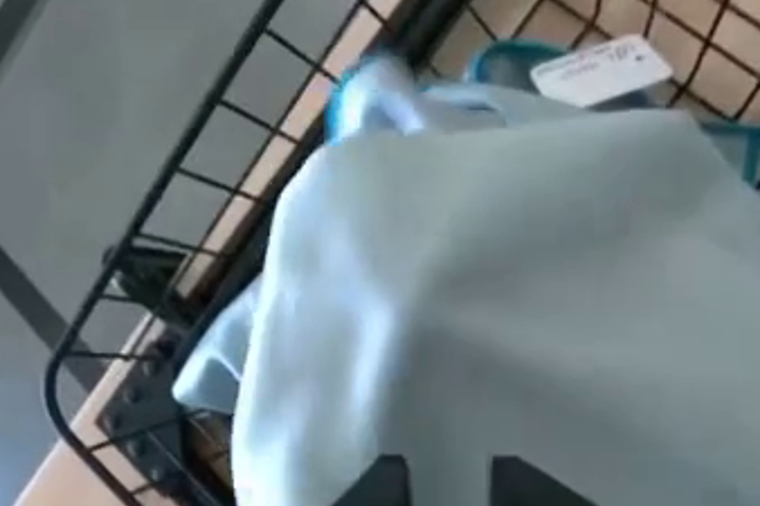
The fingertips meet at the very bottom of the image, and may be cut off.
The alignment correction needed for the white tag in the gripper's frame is 7.9 centimetres right and 6.5 centimetres up.
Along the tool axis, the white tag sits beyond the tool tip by 21.2 centimetres.
